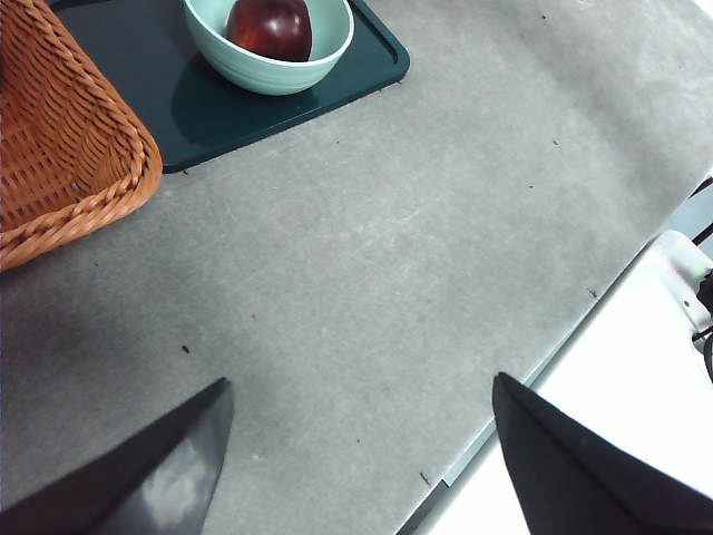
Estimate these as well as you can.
[request] Which has the lower depth value, the surface at (505, 30) or the surface at (86, 30)?
[reply] the surface at (86, 30)
[request] Checking: how far is the surface at (17, 44) from my camera right now (centimetres)? A rough figure will do.
[reply] 29 centimetres
[request] From where this photo was taken, how far away is the surface at (166, 281) (centimetres)? A rough figure will do.
[reply] 30 centimetres
[request] I'd like the distance from the camera to the surface at (221, 291). Measure in centimetres. A rough figure will do.
[reply] 31 centimetres
[request] Estimate the distance between the camera and the surface at (22, 412). Measure in centimetres. A rough figure will do.
[reply] 25 centimetres
[request] Less than 16 centimetres from the camera: is that where the surface at (596, 513) is? Reply YES or NO.
[reply] YES
